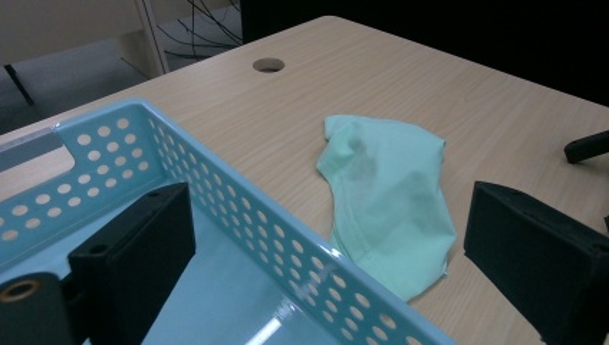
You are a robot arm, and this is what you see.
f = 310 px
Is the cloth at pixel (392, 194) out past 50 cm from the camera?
no

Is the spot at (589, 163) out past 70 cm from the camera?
no

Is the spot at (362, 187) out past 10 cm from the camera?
yes

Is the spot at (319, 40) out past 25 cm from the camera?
yes

